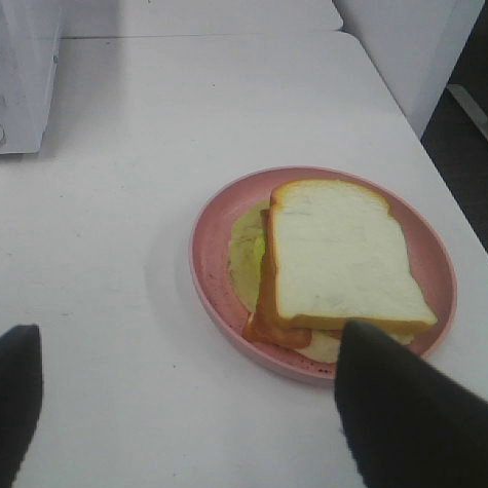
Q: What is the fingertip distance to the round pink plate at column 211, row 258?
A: 12.4 in.
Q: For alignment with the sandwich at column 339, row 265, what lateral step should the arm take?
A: 4.5 in to the right.
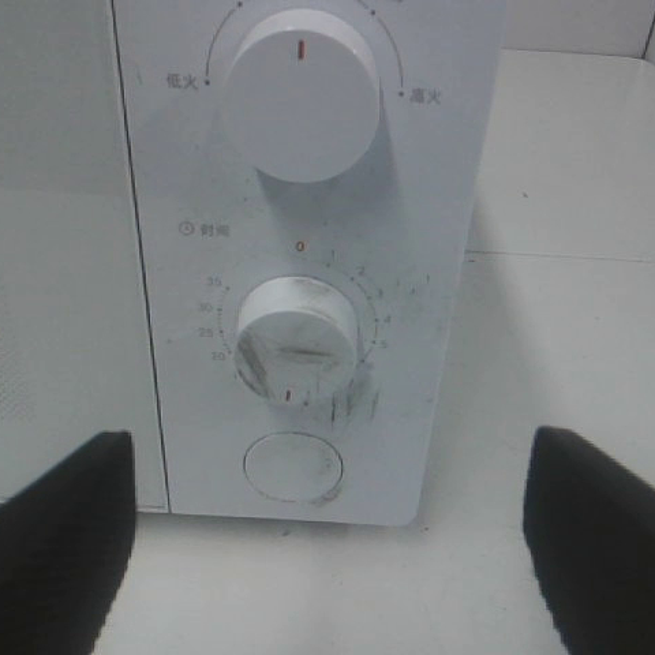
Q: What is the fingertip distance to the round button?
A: 5.1 in.
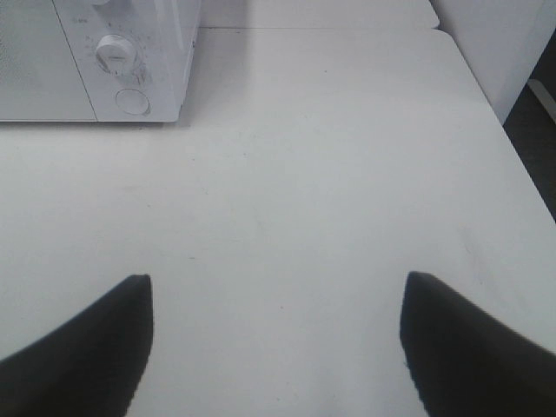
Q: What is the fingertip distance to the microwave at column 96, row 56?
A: 15.3 in.
